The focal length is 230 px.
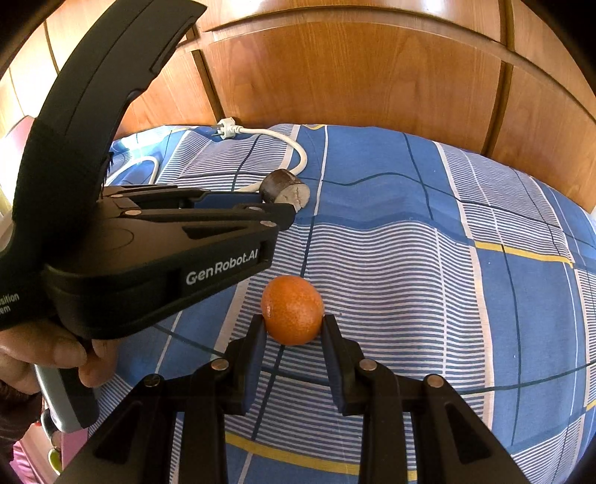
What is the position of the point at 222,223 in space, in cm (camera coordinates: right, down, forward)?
(-2.8, -1.4, 8.6)

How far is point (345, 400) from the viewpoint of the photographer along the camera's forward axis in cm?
6.5

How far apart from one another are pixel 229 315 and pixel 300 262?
0.058 m

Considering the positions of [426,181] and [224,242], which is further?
[426,181]

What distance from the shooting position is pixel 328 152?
21.3 cm

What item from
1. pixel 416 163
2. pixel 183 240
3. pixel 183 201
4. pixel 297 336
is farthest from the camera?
pixel 416 163

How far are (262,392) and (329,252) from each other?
0.097m

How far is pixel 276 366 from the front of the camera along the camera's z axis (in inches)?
4.63

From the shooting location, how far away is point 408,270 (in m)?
0.129

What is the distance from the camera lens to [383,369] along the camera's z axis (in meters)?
0.073

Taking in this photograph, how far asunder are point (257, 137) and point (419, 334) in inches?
9.63

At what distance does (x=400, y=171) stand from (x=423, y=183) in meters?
0.023

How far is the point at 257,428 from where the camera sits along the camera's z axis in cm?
9.7

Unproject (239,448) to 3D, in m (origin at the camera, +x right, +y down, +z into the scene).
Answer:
(-0.029, 0.102, 0.090)

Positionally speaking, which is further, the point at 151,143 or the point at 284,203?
the point at 151,143

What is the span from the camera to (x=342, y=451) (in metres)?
0.084

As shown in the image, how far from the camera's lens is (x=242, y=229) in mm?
88
